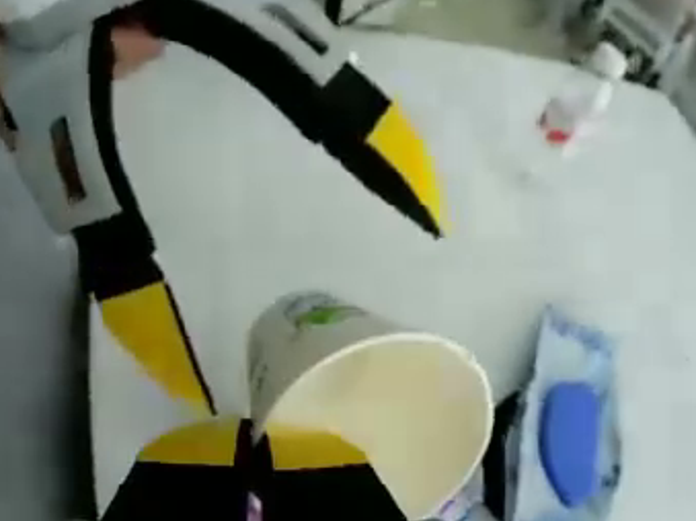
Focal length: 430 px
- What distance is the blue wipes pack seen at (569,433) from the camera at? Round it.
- It's about 11 in away.
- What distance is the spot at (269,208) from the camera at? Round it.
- It's about 13 in away.
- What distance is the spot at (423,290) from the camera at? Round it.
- It's about 13 in away.
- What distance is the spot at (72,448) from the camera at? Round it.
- It's about 8 in away.
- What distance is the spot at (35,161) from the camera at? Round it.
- It's about 4 in away.
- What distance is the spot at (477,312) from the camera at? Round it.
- It's about 13 in away.
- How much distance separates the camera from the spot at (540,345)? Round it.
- Looks like 13 in.
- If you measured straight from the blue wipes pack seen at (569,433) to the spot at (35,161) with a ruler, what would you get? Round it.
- Roughly 14 in.
